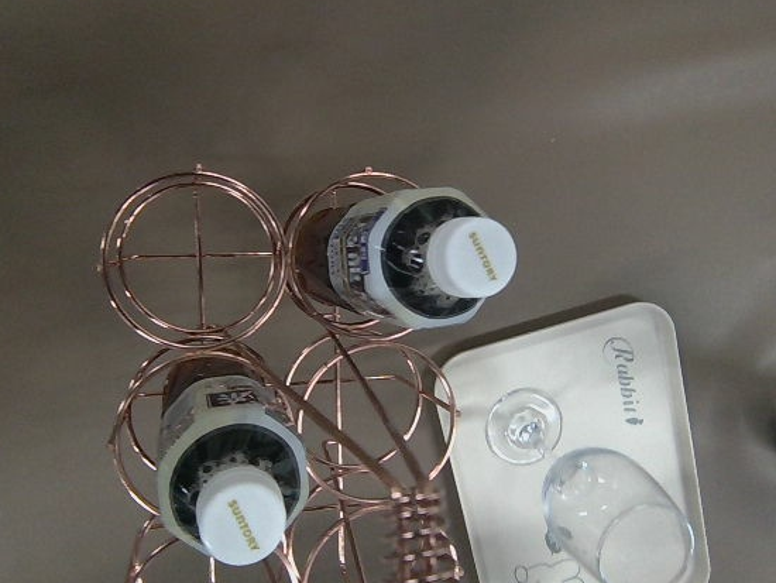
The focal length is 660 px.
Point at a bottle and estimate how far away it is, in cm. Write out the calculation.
Pixel: (408, 260)
Edge pixels: (396, 191), (415, 328)
Apparent span = √((415 - 396)² + (328 - 191)²) = 138 px
Real span ≈ 6.6 cm
Depth = focal length · real span / apparent span = 660 · 6.6 / 138 = 31.6 cm
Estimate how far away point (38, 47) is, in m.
0.456
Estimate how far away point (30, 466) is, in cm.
52.0
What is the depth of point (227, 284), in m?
0.513
